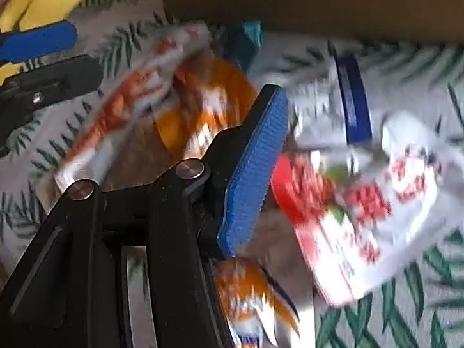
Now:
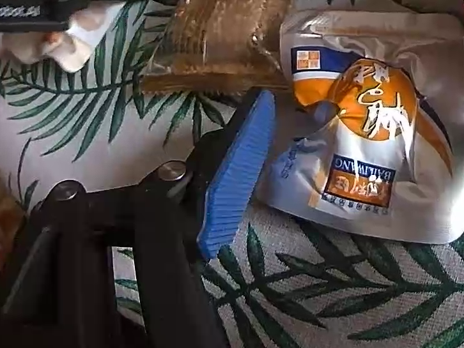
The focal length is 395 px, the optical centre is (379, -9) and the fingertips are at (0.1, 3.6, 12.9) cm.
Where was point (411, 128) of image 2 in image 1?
[267, 307]
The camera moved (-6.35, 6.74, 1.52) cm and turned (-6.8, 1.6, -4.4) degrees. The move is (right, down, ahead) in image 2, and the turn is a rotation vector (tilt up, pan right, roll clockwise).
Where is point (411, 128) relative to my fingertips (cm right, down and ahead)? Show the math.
In image 1: (267, 307)
Lens distortion: too large to triangulate
Estimated depth ≈ 10.9 cm
Right of the camera = (x − centre x) × depth ÷ focal length = (411 − 379) × 10.9 ÷ 395 = 0.9 cm
Down from the camera = (y − centre y) × depth ÷ focal length = (128 − (-9)) × 10.9 ÷ 395 = 3.8 cm
From the fingertips = (right, down, depth) − fingertips = (0.9, 3.8, 10.9) − (0.1, 3.6, 12.9) = (0.8, 0.2, -2.0) cm
If I closed now, would that point be between the fingertips? yes
